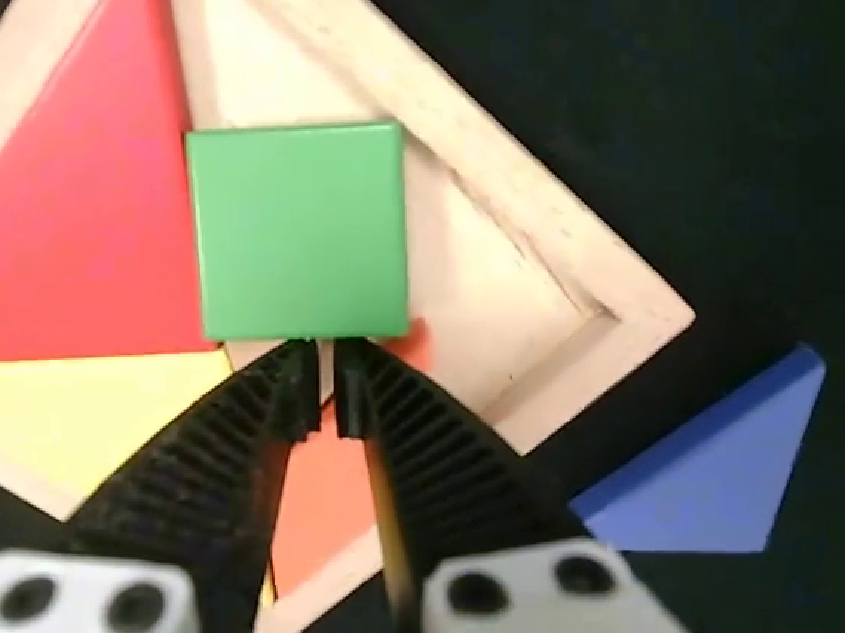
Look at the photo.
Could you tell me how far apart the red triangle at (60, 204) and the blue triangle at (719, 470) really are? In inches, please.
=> 5.3 inches.
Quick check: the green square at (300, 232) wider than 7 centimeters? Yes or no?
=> No.
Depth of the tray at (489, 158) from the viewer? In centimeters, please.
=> 11.2 centimeters.
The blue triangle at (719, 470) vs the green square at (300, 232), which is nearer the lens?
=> The green square.
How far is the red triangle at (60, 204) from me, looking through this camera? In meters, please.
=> 0.115 meters.
